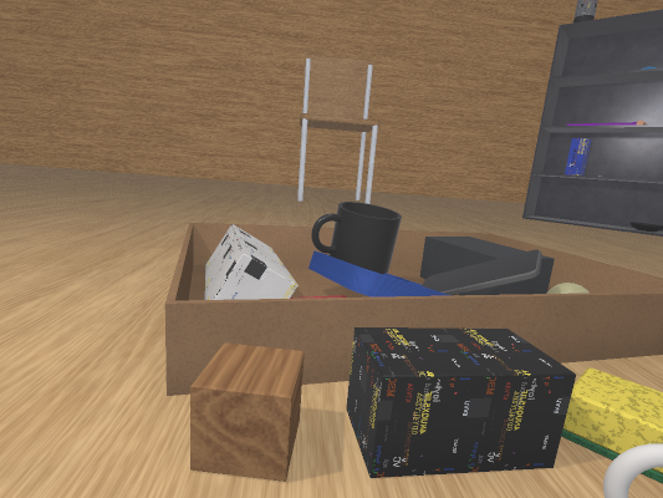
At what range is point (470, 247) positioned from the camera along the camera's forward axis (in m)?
0.62

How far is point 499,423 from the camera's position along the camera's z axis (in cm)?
23.9

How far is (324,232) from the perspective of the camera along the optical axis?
721 mm

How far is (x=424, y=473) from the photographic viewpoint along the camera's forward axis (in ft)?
0.78

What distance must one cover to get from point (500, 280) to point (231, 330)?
0.30m

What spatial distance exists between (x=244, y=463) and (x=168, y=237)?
0.77 m

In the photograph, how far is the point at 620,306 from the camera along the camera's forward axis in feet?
1.38

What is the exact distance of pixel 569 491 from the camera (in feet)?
0.78

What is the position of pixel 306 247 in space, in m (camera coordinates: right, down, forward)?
(-0.046, -0.003, 0.717)

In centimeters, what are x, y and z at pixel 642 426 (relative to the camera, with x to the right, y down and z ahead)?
(20.1, 11.5, 25.4)

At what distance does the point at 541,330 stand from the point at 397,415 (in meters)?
0.24

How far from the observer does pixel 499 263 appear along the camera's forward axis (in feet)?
1.60

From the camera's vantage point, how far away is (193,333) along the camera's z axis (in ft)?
0.96

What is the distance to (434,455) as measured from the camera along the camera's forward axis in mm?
236

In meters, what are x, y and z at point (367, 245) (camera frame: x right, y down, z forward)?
(0.046, -0.003, 0.504)

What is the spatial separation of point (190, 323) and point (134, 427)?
0.253ft
